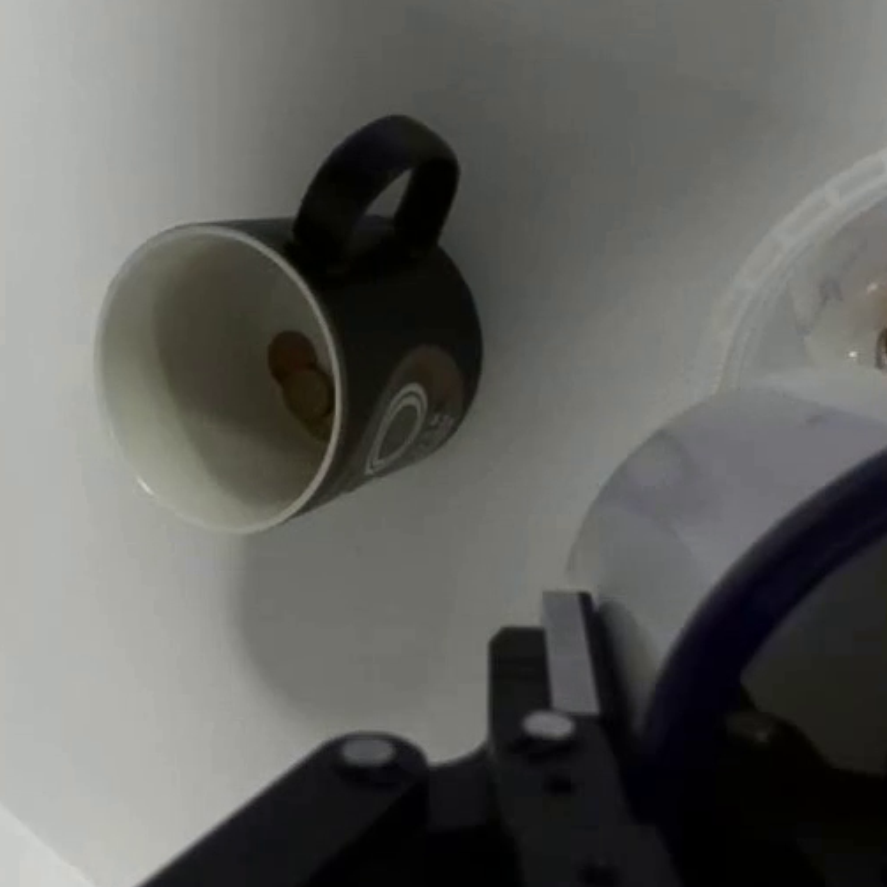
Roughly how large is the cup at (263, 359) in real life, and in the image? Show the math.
True size ≈ 11.9 cm
Opposite edges: (115, 438), (452, 261)
Size in the image = √((452 - 115)² + (438 - 261)²) = 381 px
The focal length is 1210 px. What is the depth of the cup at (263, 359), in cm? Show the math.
Distance from the camera = focal length · true size / size in the image = 1210 · 11.9 / 381 = 37.8 cm
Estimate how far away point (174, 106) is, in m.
0.437
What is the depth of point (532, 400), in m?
0.392
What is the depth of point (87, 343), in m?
0.487
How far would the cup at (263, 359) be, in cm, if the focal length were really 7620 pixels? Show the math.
Distance from the camera = focal length · true size / size in the image = 7620 · 11.9 / 381 = 238.0 cm
